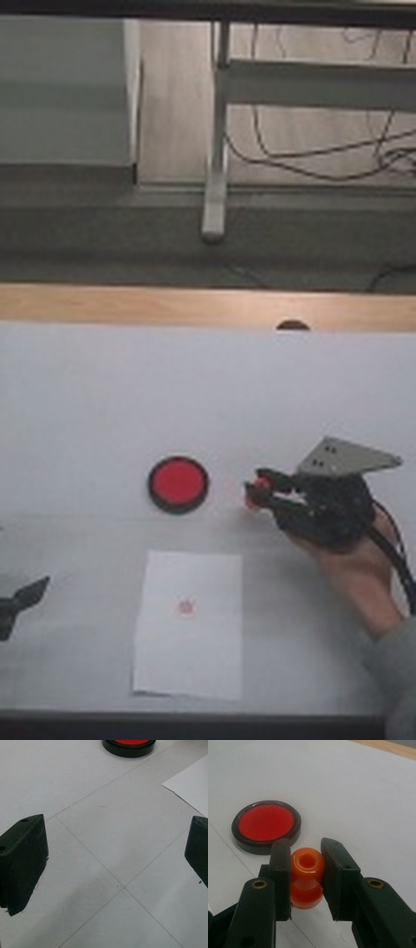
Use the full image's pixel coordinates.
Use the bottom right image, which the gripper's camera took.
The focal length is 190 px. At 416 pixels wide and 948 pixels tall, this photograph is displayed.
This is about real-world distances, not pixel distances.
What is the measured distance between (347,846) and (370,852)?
2.1 centimetres

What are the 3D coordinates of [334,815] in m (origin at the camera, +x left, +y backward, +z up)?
(-0.024, -0.213, 0.032)

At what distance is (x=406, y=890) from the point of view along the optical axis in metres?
0.154

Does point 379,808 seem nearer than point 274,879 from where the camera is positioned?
No

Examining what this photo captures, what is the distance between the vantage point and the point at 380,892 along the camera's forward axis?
0.226ft

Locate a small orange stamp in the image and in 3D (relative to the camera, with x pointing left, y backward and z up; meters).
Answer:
(306, 878), at (0.003, -0.089, -0.016)

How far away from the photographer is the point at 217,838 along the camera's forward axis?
0.183 m

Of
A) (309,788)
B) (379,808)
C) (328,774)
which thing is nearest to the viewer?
(379,808)

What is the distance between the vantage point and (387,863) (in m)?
0.171

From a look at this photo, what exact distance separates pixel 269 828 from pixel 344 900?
0.393 feet

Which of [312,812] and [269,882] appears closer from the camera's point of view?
[269,882]

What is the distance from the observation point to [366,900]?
0.216 feet

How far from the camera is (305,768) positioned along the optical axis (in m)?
0.284

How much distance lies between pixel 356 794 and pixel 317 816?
6.5cm

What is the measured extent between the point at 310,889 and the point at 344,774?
223 mm

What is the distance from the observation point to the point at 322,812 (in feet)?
0.707

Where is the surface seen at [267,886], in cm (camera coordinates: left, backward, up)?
(1.6, -6.7, -1.5)

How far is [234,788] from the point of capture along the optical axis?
24.5cm
